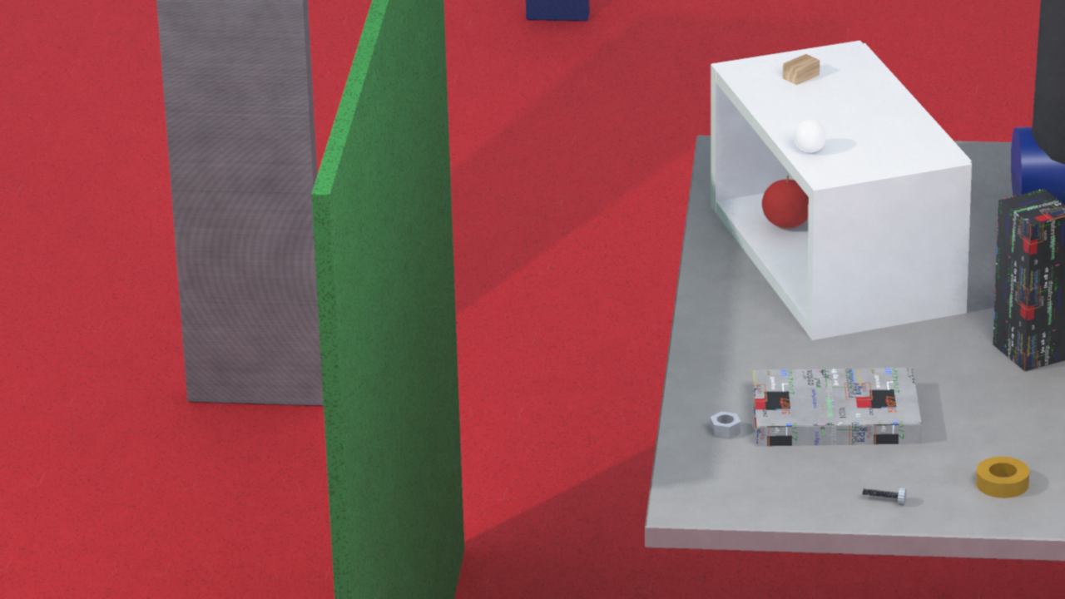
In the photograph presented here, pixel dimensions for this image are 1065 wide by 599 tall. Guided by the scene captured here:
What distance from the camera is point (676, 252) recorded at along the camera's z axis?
6.451m

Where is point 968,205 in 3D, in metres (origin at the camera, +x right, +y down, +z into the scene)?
(0.531, -0.115, 4.791)

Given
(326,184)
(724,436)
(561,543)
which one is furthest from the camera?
(561,543)

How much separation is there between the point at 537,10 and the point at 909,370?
8.691 feet

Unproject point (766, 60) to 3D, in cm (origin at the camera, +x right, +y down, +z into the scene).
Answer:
(29.9, -30.5, 503.1)

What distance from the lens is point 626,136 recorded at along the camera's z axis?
6825mm

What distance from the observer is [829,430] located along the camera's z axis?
4589mm

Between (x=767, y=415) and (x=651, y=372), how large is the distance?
150.6 cm

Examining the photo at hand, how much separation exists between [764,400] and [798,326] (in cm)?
23.0

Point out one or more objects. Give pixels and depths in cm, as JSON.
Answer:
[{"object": "box", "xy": [1030, 279], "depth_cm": 467.6}, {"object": "book", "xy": [836, 407], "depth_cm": 462.2}]

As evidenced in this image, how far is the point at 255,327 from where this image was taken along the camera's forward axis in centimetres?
598.3

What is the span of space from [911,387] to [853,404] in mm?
81

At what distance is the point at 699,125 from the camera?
685.4 cm

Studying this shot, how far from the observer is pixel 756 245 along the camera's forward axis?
196.68 inches

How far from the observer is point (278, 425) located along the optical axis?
5.998m

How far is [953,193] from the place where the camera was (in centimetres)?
477.7

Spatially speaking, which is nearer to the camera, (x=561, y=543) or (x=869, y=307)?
(x=869, y=307)

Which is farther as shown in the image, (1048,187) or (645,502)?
(645,502)
